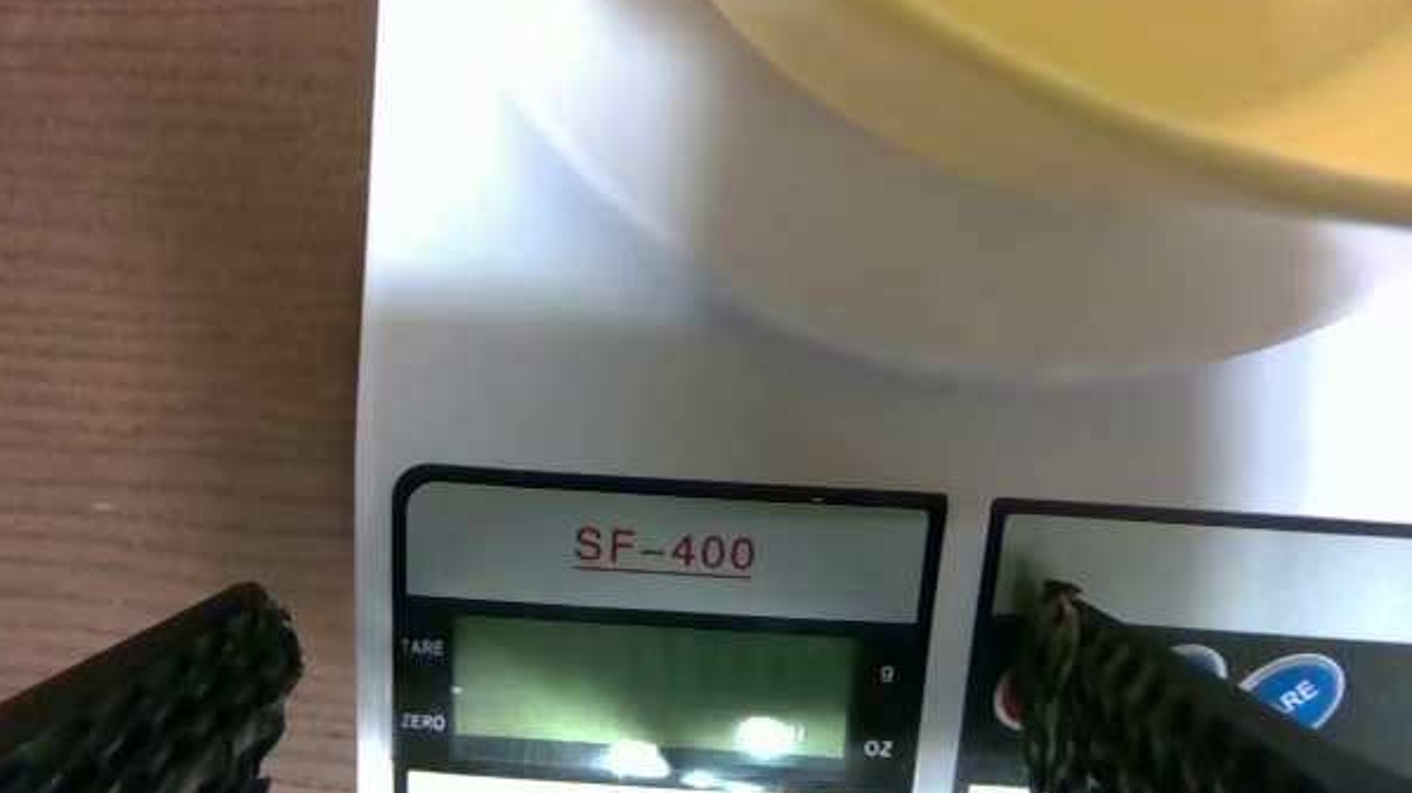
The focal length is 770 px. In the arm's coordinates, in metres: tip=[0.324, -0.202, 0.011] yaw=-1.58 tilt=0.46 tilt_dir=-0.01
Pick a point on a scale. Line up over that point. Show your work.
Scale: at (633, 423)
Going straight down, the gripper lands at: (654, 641)
Gap right in the image ≈ -0.003 m
Gap up in the image ≈ 0.027 m
Image right, in the arm's axes = (cos(yaw), sin(yaw)) = (cos(-1.58), sin(-1.58)) = (-0.009, -1.000)
Image up, in the arm's axes = (-sin(yaw), cos(yaw)) = (1.000, -0.009)
Move = gap right × image right + gap up × image up = -0.003 × (-0.009, -1.000) + 0.027 × (1.000, -0.009) = (0.027, 0.003) m
Goal = tip + move = (0.324, -0.202) + (0.027, 0.003) = (0.351, -0.199) m
Length of the move = √(0.027² + 0.003²) = 0.027 m
Lined up already (within 0.02 m)? 0.027 ≥ 0.02, so no
